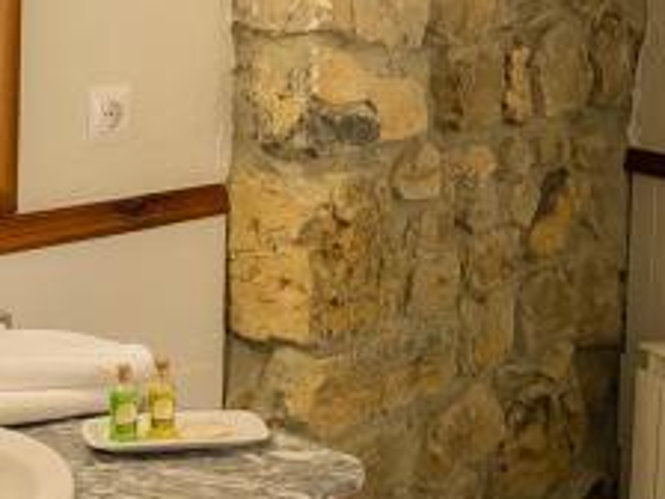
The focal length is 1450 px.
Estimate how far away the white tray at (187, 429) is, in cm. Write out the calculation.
Edges: (81, 437), (268, 426)
True size ≈ 21.8 cm
Size in pixels = √((268 - 81)² + (437 - 426)²) = 187 px
Depth = focal length · true size / size in pixels = 1450 · 21.8 / 187 = 169.0 cm
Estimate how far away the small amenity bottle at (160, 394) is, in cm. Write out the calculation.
Edges: (161, 359), (161, 439)
True size ≈ 9.4 cm
Size in pixels = 439 - 359 = 80 px
Depth = focal length · true size / size in pixels = 1450 · 9.4 / 80 = 170.4 cm
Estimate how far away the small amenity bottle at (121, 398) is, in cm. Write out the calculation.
Edges: (122, 364), (122, 441)
True size ≈ 9.0 cm
Size in pixels = 441 - 364 = 77 px
Depth = focal length · true size / size in pixels = 1450 · 9.0 / 77 = 169.5 cm
